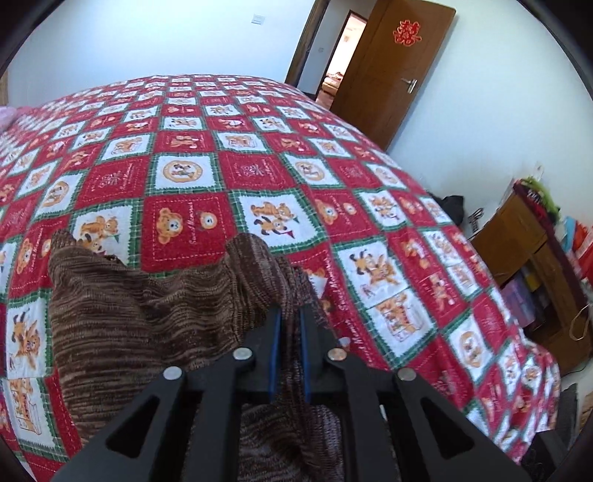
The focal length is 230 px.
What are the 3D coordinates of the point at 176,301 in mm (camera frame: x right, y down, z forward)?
(-78, 33, 140)

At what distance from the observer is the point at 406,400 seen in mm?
51

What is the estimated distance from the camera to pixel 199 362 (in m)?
0.12

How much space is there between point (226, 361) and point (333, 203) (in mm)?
260

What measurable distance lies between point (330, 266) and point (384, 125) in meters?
2.18

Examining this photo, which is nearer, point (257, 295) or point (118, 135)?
point (257, 295)

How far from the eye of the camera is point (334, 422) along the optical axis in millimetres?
85

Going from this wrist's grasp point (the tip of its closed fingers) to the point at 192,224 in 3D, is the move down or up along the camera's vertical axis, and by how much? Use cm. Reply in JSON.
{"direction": "up", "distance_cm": 6.2}

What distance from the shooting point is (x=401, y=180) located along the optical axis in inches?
17.25

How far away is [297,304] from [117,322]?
0.409 ft

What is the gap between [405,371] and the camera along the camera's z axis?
0.06 metres

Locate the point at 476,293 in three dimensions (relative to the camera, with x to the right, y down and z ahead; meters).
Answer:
(0.301, 0.064, 0.271)

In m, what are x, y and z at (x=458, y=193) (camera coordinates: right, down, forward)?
(1.378, -0.488, 1.440)

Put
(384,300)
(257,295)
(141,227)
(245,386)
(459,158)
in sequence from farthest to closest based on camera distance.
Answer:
(459,158)
(384,300)
(141,227)
(257,295)
(245,386)

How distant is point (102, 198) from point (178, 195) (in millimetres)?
95

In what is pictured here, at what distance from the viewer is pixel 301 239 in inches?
9.34

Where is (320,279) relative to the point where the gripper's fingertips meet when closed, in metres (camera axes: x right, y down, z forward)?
(0.029, -0.010, 0.082)

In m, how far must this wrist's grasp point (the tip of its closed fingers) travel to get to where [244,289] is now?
0.03

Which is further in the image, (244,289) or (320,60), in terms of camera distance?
(320,60)

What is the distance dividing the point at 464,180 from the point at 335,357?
1.99 metres

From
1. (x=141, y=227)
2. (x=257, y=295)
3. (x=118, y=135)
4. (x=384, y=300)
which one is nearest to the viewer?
(x=257, y=295)

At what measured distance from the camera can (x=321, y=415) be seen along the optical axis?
0.284 ft

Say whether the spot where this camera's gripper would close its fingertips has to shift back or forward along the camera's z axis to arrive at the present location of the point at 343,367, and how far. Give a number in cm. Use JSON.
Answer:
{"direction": "back", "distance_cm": 6.3}

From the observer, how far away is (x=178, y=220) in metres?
0.20

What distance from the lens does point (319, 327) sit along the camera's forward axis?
9.5 centimetres

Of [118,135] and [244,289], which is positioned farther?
[118,135]

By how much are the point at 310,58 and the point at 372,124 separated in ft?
6.79
